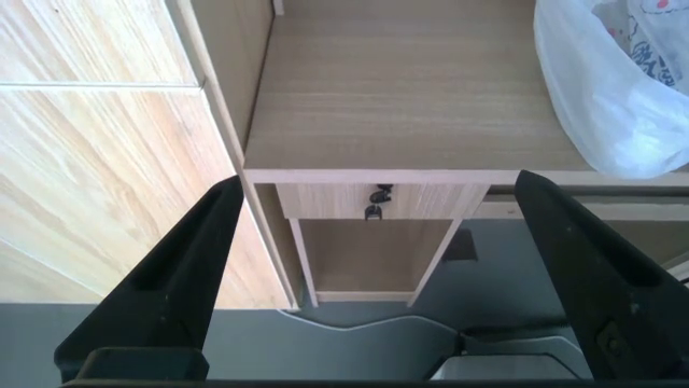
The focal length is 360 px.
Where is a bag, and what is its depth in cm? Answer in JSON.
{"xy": [620, 111], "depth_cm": 37.0}
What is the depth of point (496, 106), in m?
0.489
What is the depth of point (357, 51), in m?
0.549
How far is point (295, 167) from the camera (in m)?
0.425
